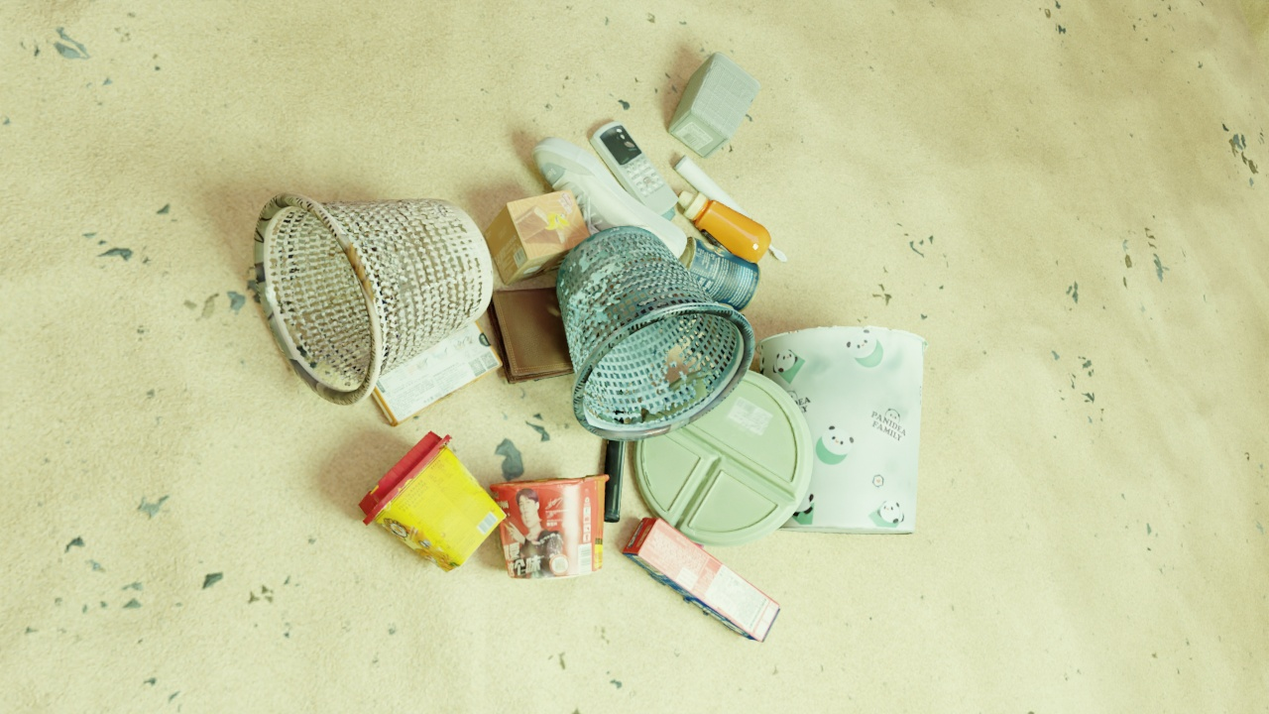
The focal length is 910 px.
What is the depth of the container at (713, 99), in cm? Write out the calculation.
Endpoints: (738, 65), (685, 145)
Real size: about 14.3 cm
Apparent size = sqrt((738 - 685)^2 + (145 - 65)^2) = 96 px
Depth = focal length * real size / apparent size = 910 * 14.3 / 96 = 135.6 cm
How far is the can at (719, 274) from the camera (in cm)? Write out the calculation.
Endpoints: (679, 257), (755, 291)
Real size: about 11.7 cm
Apparent size = sqrt((755 - 679)^2 + (291 - 257)^2) = 83 px
Depth = focal length * real size / apparent size = 910 * 11.7 / 83 = 128.3 cm
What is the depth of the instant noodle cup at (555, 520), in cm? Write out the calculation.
Endpoints: (490, 492), (604, 492)
Real size: about 13.1 cm
Apparent size = 604 - 490 = 114 px
Depth = focal length * real size / apparent size = 910 * 13.1 / 114 = 104.6 cm
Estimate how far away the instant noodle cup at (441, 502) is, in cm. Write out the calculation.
Endpoints: (449, 435), (367, 524)
Real size: about 13.1 cm
Apparent size = sqrt((449 - 367)^2 + (524 - 435)^2) = 121 px
Depth = focal length * real size / apparent size = 910 * 13.1 / 121 = 98.5 cm
